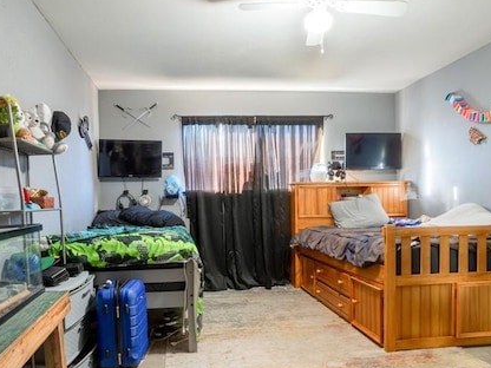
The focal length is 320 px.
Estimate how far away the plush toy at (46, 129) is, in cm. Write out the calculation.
Endpoints: (47, 105), (47, 149)
Real size: about 26.1 cm
Apparent size = 149 - 105 = 44 px
Depth = focal length * real size / apparent size = 320 * 26.1 / 44 = 189.8 cm
